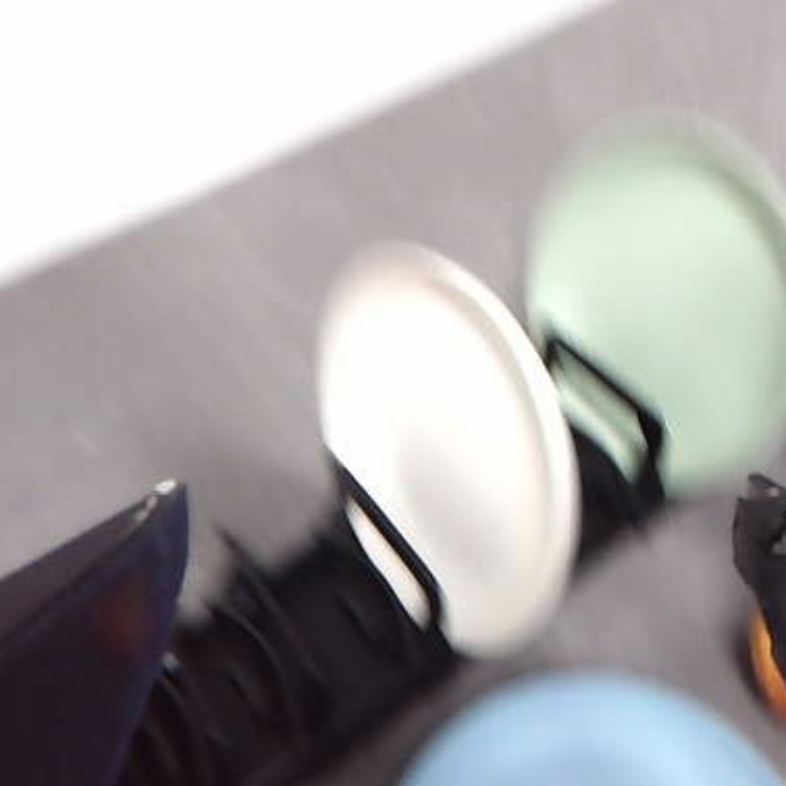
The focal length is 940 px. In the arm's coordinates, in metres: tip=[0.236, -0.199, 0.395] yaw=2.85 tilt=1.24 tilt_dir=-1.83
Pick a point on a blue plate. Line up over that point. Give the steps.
Blue plate: pixel (577, 743)
Where the gripper would land: below the picture
Offset right in the picture ≈ 0.021 m
Offset up in the picture ≈ 0.150 m
Picture right, in the arm's axes = (cos(yaw), sin(yaw)) = (cos(2.85), sin(2.85)) = (-0.958, 0.287)
Picture up, in the arm's axes = (-sin(yaw), cos(yaw)) = (-0.287, -0.958)
Move = offset right × picture right + offset up × picture up = 0.021 × (-0.958, 0.287) + 0.150 × (-0.287, -0.958) = (-0.063, -0.138) m
Goal = tip + move = (0.236, -0.199) + (-0.063, -0.138) = (0.173, -0.337) m
Length of the move = √((-0.063)² + (-0.138)²) = 0.152 m
Lined up before moving (within 0.02 m)? 0.152 ≥ 0.02, so no
